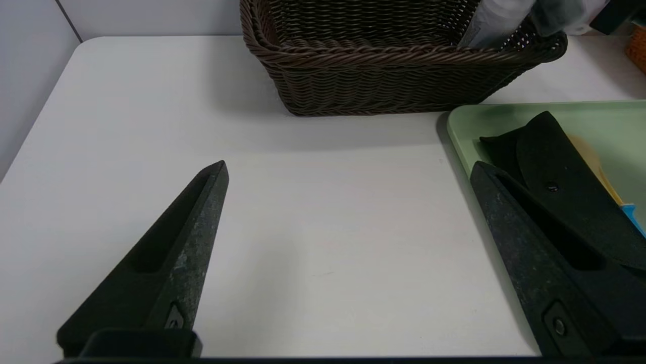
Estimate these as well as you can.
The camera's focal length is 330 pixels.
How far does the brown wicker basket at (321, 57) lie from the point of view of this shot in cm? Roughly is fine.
approximately 26 centimetres
